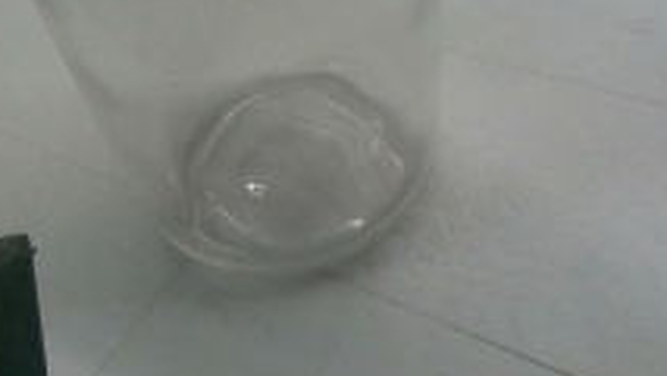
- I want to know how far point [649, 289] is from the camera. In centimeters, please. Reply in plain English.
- Measured from the camera, point [649, 289] is 16.2cm away.
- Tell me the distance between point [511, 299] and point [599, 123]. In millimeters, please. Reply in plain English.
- From point [511, 299] to point [599, 123] it is 66mm.
